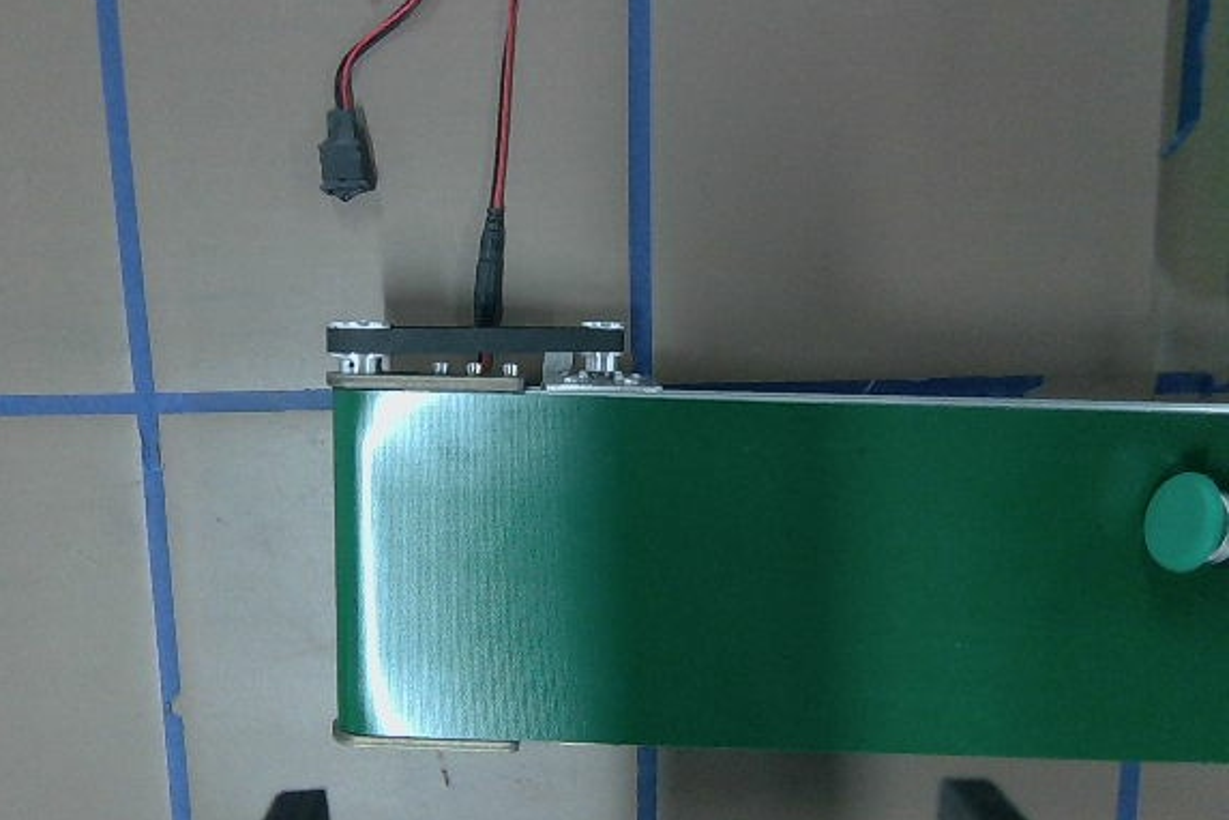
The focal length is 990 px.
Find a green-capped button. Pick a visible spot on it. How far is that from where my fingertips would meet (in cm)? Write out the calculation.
Where the fingertips would meet: at (625, 807), depth: about 16.0 cm
Green-capped button: at (1182, 522), depth: about 39.2 cm
Forward = object depth - fingertip depth = 39.2 - 16.0 = 23.2 cm
Right of the fingertips: about 23.8 cm
Down from the fingertips: about -2.9 cm
Distance = sqrt(forward^2 + right^2 + down^2) = sqrt(23.2^2 + 23.8^2 + (-2.9)^2) = 33.4 cm
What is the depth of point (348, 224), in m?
0.465
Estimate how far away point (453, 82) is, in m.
0.452
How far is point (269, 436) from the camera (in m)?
0.483
